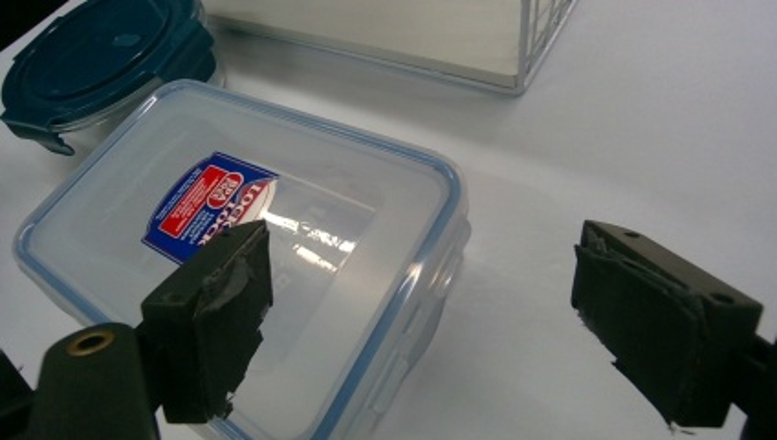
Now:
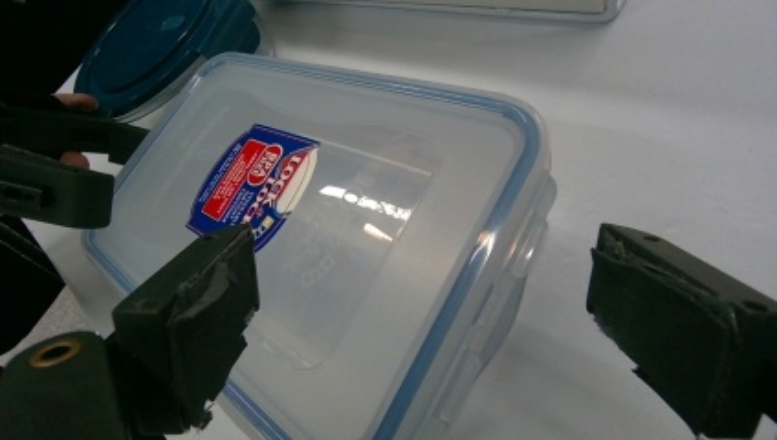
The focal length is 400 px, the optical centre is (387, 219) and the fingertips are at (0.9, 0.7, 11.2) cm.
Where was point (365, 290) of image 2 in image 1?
[314, 307]
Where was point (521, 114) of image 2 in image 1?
[448, 170]
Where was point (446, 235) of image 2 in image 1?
[383, 264]
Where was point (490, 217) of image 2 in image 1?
[419, 250]
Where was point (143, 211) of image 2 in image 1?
[92, 224]
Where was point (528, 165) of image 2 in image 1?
[451, 211]
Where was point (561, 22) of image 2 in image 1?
[482, 90]
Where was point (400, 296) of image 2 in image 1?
[343, 313]
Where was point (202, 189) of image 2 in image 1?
[160, 207]
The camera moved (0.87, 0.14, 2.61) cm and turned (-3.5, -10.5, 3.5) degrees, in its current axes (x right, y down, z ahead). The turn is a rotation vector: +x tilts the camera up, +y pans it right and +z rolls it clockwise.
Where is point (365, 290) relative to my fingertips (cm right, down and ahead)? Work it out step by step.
Match in image 1: (314, 307)
Lens distortion: small
With the camera's turn undone = (314, 307) rotated by (3.5, 10.5, -3.5) degrees = (393, 282)
Parallax in x = 393 - 365 = 28 px
Pixels from centre = 393 - 387 = 6 px
Depth = (focal length × move right - pixels from centre × move ahead) / parallax = (400 × 0.87 - 6 × 2.61) / 28 = (348 - 15.66) / 28 = 332.34 / 28 = 11.9 cm
Right of the camera = (x - centre x) × depth / focal length = (365 - 387) × 11.9 / 400 = -0.7 cm
Down from the camera = (y - centre y) × depth / focal length = (290 - 219) × 11.9 / 400 = 2.1 cm
From the fingertips = (right, down, depth) - fingertips = (-0.7, 2.1, 11.9) - (0.9, 0.7, 11.2) = (-1.6, 1.4, 0.7) cm
Between the fingers? maybe
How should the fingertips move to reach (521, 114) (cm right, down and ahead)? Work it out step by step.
Match in image 1: (448, 170)
Lens distortion: small
With the camera's turn undone = (448, 170) rotated by (3.5, 10.5, -3.5) degrees = (523, 136)
Parallax in y = 136 - 114 = 22 px
Pixels from centre = 136 - 219 = -83 px
Depth = (focal length × move down - pixels from centre × move ahead) / parallax = (400 × 0.14 - (-83) × 2.61) / 22 = (56 - (-216.63)) / 22 = 272.63 / 22 = 12.4 cm
Right of the camera = (x - centre x) × depth / focal length = (521 - 387) × 12.4 / 400 = 4.2 cm
Down from the camera = (y - centre y) × depth / focal length = (114 - 219) × 12.4 / 400 = -3.3 cm
From the fingertips = (right, down, depth) - fingertips = (4.2, -3.3, 12.4) - (0.9, 0.7, 11.2) = (3.3, -4.0, 1.2) cm
Between the fingers? no
